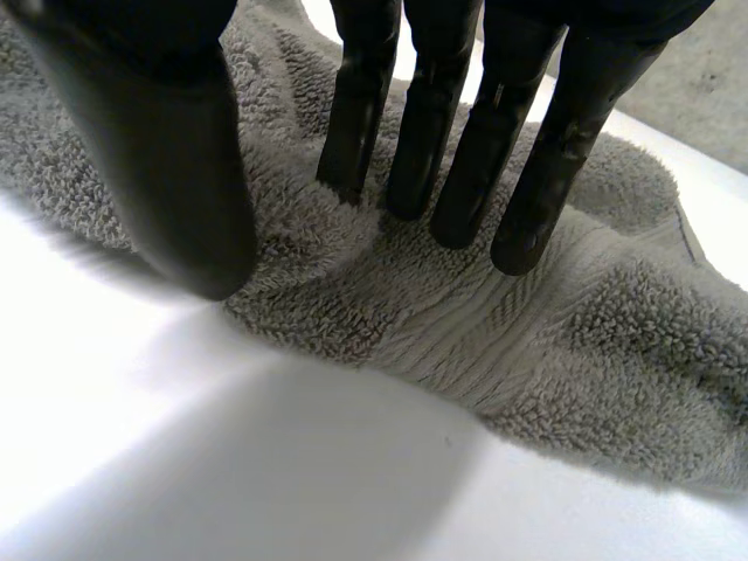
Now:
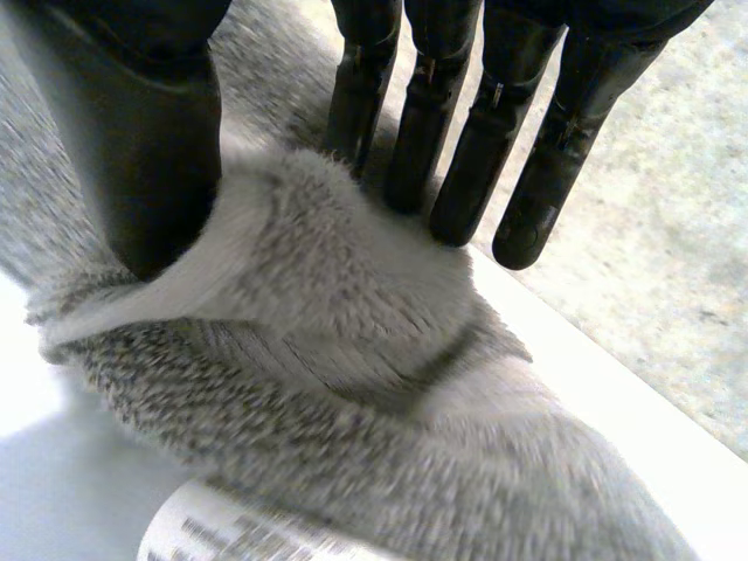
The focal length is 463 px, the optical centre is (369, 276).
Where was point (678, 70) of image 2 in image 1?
out of view
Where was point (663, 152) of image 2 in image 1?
out of view
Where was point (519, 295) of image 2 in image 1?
[679, 152]
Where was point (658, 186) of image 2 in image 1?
out of view
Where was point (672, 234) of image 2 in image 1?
out of view
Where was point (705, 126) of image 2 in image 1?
out of view
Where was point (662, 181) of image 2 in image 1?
out of view
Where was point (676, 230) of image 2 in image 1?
out of view
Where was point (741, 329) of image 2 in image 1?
out of view
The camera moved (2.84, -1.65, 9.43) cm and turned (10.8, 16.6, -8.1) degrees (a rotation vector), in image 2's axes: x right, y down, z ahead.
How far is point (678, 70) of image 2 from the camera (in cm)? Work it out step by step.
In image 1: out of view, so can't triangulate
Depth: about 51.2 cm
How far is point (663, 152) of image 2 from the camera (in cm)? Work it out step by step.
In image 1: out of view, so can't triangulate
Depth: about 52.6 cm
